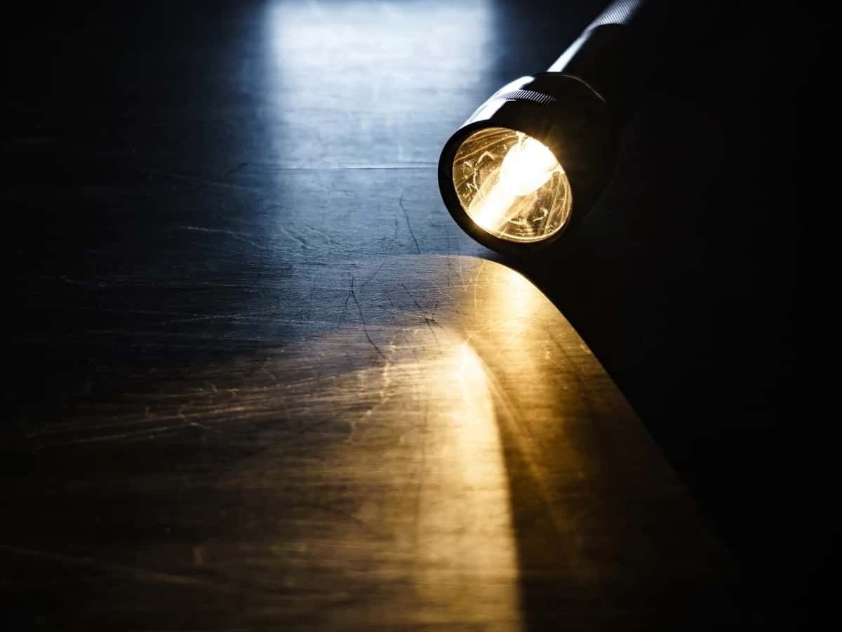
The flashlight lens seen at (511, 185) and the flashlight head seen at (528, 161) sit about 1 cm from each other.
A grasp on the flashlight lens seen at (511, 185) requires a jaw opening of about 5 cm.
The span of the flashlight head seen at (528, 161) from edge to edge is 5 cm.
